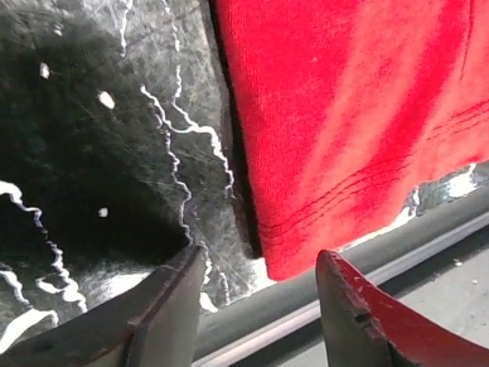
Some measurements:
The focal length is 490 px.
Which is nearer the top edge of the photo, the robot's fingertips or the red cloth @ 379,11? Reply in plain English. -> The red cloth @ 379,11 is closer to the top edge than the robot's fingertips.
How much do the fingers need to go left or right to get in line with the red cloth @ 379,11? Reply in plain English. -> Centering the tool tip on the red cloth @ 379,11 calls for a sideways translation of 36 millimeters right.
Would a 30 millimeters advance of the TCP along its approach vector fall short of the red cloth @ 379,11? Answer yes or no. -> yes
